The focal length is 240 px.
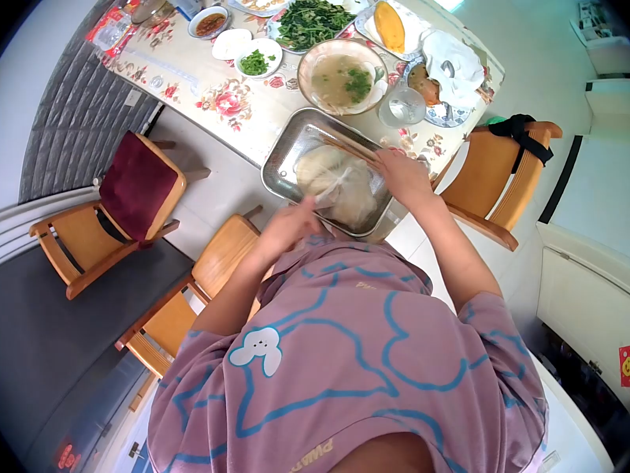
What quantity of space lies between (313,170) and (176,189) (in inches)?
26.87

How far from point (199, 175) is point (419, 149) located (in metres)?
1.169

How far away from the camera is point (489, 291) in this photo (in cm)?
28.6

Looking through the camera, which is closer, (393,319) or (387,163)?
(393,319)

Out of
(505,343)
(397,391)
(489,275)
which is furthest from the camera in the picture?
(489,275)

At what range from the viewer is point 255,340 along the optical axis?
24.0 centimetres

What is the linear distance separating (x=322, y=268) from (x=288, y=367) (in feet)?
0.552

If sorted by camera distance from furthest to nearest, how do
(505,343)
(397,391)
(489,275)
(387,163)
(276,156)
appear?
(276,156) → (387,163) → (489,275) → (505,343) → (397,391)

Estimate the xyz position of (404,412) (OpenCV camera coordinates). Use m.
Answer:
(0.067, 0.132, 0.138)

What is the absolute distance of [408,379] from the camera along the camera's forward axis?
167 mm

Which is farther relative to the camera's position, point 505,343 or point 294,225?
point 294,225

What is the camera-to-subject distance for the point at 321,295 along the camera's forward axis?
27.1 cm

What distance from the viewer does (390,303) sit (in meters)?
0.257

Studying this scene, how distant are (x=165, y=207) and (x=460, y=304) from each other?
104.8cm

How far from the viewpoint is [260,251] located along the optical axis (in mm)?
352

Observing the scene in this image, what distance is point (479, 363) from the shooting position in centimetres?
17.1

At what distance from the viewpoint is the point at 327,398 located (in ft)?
0.508

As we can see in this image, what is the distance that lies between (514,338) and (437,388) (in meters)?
0.149

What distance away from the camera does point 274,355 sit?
0.721 ft

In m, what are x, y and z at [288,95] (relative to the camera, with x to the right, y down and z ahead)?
(-0.064, -0.338, 0.508)

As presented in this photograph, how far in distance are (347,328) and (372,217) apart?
1.251 feet

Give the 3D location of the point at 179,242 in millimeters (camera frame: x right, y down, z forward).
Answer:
(-811, 33, 1288)

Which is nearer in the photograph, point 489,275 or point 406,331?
point 406,331
